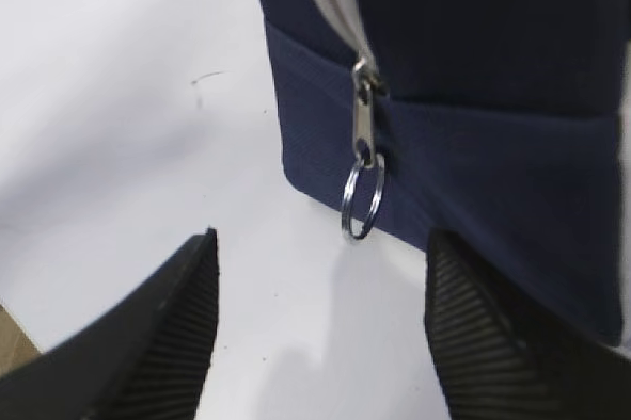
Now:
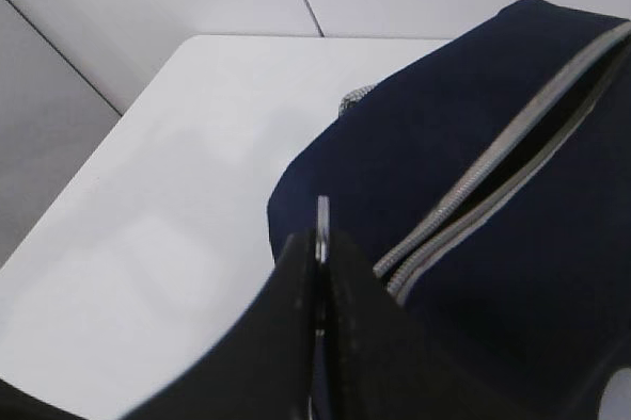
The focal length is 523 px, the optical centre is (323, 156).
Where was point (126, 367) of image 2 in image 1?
[31, 28]
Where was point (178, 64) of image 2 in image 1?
out of view
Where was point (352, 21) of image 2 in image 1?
out of view
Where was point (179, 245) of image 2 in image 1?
out of view
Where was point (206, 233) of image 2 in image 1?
out of view
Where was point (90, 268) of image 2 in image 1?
out of view
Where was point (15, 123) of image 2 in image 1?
out of view
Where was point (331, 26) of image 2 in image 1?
out of view
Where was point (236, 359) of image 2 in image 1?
on the gripper
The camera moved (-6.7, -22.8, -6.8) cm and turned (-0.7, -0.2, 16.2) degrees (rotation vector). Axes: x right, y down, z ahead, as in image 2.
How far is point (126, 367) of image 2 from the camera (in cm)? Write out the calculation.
In image 1: (31, 28)
Lens distortion: small
Corrected for the turn = (31, 28) rotated by (0.7, 0.2, -16.2) degrees = (8, 108)
Disparity in y = 108 - 367 = -259 px
Pixels from centre = 108 - 156 = -48 px
Depth = (focal length * move down - pixels from centre * move ahead) / disparity = (523 * (-22.8) - (-48) * (-6.8)) / (-259) = (-11924.4 - 326.4) / (-259) = -12250.8 / (-259) = 47.3 cm
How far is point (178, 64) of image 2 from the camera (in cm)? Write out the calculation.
In image 1: out of view, so can't triangulate
Estimated depth ≈ 75.0 cm
